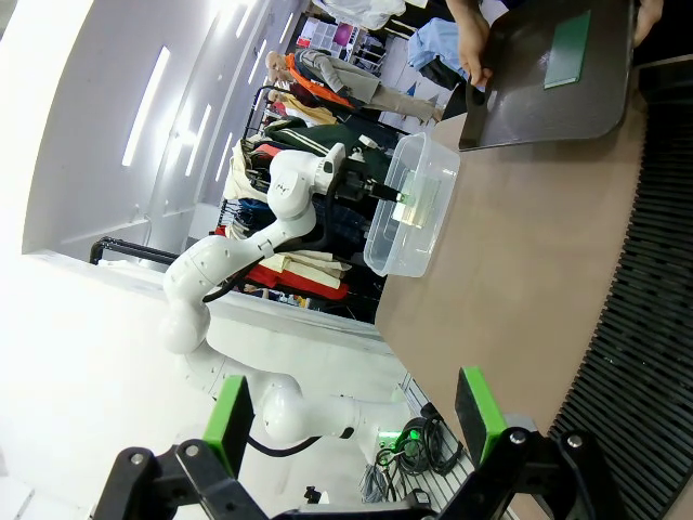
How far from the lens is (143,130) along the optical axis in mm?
2635

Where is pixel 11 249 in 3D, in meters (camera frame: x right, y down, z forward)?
(-1.655, -0.089, 1.419)

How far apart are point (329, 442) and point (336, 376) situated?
363 millimetres

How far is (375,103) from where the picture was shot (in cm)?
277.9

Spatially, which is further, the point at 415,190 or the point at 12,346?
the point at 12,346

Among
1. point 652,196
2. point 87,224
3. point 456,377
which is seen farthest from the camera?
point 87,224

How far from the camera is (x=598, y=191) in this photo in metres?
0.422

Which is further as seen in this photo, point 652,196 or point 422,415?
point 422,415

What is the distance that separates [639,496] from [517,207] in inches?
18.47

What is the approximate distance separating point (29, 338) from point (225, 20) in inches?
145.57

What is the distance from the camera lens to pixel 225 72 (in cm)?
418.0

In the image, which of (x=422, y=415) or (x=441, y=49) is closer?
(x=422, y=415)

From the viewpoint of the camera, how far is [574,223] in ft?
1.494

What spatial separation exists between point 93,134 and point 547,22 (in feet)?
7.805

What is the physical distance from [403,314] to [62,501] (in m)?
2.234

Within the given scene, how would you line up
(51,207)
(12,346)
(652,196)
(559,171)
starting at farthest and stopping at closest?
(51,207)
(12,346)
(559,171)
(652,196)

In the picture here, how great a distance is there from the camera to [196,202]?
4714 millimetres

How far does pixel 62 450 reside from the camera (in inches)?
59.58

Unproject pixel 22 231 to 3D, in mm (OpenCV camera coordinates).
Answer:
(-1574, -176, 1425)

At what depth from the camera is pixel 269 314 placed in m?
1.958

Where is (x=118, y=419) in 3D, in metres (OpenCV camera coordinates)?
(-1.110, 0.738, 1.579)

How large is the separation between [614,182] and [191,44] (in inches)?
141.65

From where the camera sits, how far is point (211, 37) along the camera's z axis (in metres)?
3.349
